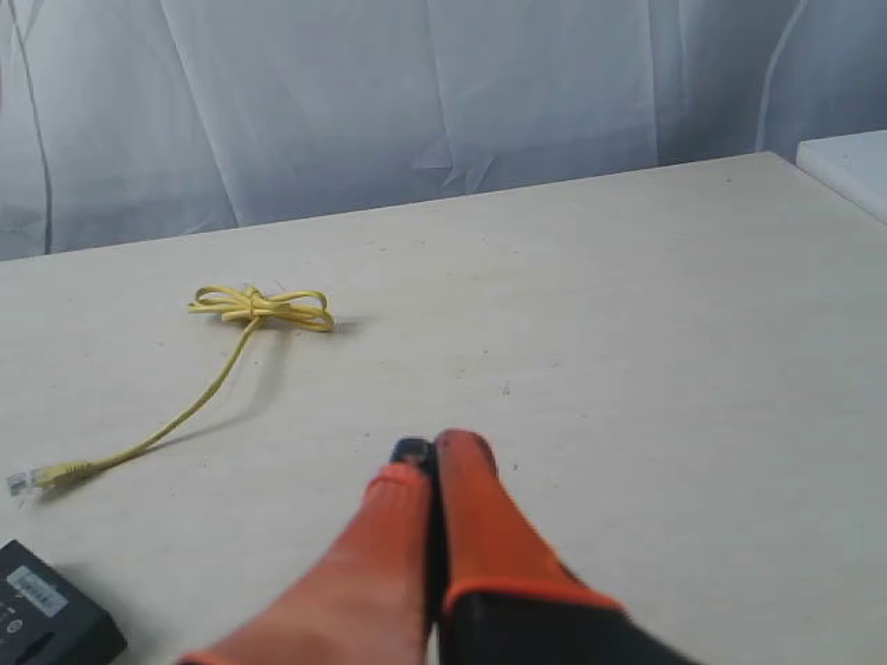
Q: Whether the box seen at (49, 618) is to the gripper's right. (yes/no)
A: no
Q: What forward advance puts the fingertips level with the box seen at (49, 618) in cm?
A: 13.0 cm
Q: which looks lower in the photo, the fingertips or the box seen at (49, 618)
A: the box seen at (49, 618)
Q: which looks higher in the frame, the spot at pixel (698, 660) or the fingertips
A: the fingertips
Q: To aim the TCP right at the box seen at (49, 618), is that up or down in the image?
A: down
